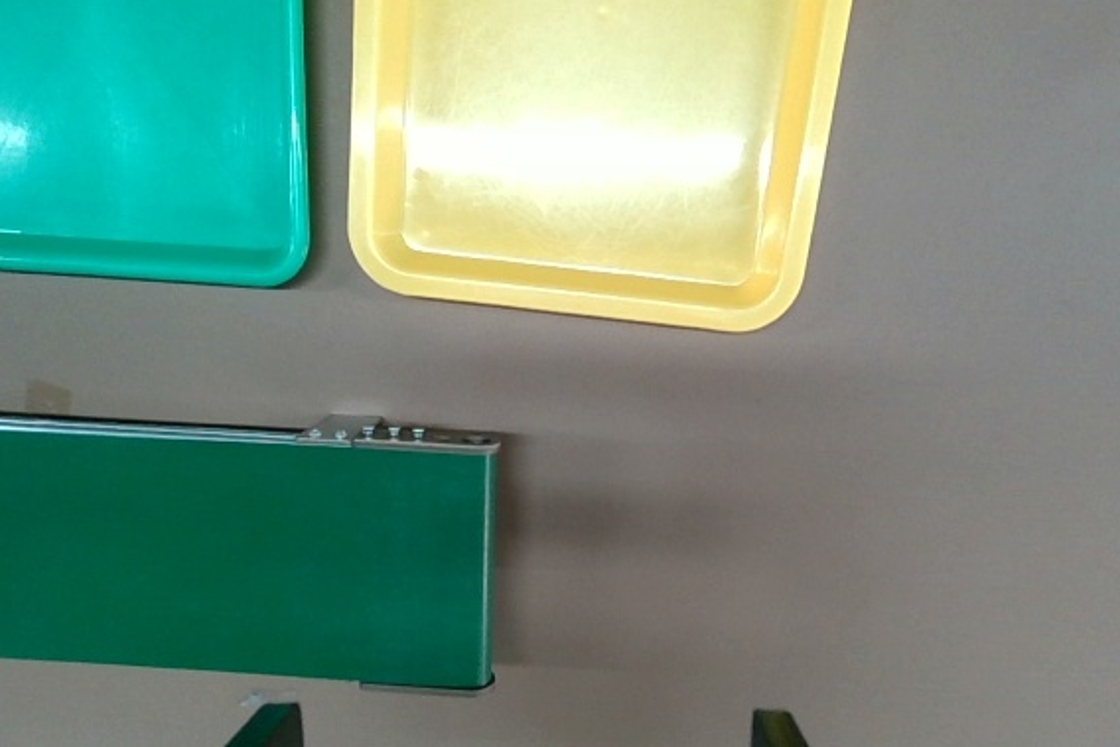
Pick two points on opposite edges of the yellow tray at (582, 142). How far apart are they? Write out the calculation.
Actual span ≈ 26.4 cm
Edge pixels: (351, 138), (822, 153)
Span in pixels = √((822 - 351)² + (153 - 138)²) = 471 px
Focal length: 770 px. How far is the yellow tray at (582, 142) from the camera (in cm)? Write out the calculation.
Distance from the camera = focal length × actual span / span in pixels = 770 × 26.4 / 471 = 43.2 cm
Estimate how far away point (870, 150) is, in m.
0.447
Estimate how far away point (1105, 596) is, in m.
0.517
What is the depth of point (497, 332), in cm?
48.2
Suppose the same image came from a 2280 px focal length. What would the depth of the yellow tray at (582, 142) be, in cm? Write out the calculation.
Distance from the camera = focal length × actual span / span in pixels = 2280 × 26.4 / 471 = 127.8 cm
